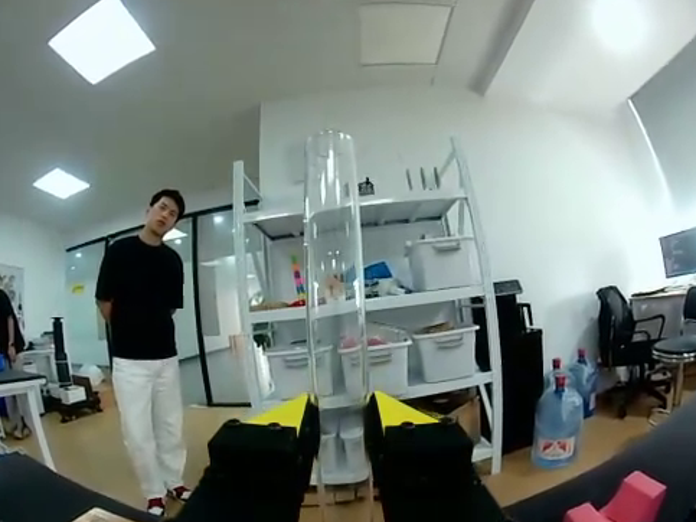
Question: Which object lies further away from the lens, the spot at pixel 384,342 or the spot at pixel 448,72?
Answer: the spot at pixel 448,72

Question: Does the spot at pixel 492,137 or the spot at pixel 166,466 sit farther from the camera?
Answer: the spot at pixel 492,137

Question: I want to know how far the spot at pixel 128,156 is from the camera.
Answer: 7.8 ft

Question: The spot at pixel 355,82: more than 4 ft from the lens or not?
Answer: yes

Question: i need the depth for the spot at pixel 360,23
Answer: 4.6 ft

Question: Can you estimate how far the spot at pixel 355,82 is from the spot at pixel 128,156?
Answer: 7.6 ft

